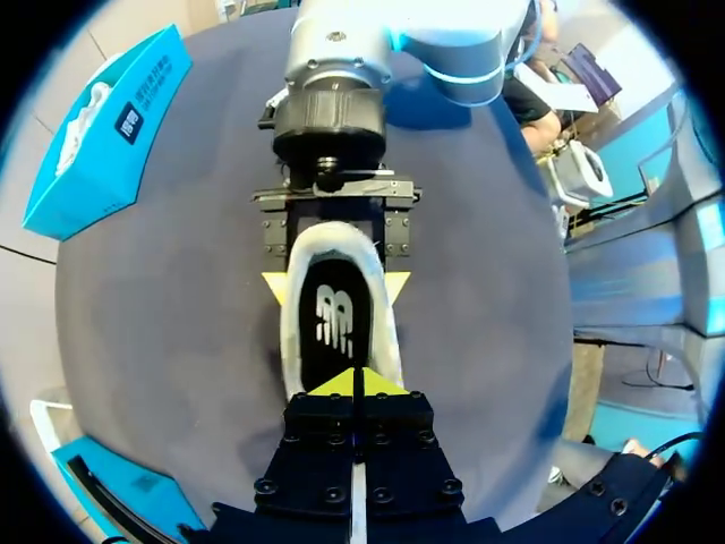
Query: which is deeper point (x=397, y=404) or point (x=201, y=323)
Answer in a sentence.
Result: I think point (x=201, y=323).
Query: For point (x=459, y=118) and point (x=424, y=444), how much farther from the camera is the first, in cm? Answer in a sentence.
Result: Point (x=459, y=118) sits 22.9 cm further back.
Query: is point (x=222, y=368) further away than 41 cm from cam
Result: Nope.
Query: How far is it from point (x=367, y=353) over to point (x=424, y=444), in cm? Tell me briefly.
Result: Approximately 13.2 cm.
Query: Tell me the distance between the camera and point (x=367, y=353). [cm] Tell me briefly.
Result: Approximately 19.2 cm.
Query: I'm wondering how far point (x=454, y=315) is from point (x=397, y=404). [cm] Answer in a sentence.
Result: I'd say 18.5 cm.
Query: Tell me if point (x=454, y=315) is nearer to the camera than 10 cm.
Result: Nope.
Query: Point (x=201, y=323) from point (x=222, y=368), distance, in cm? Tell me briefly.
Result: Looks like 5.4 cm.
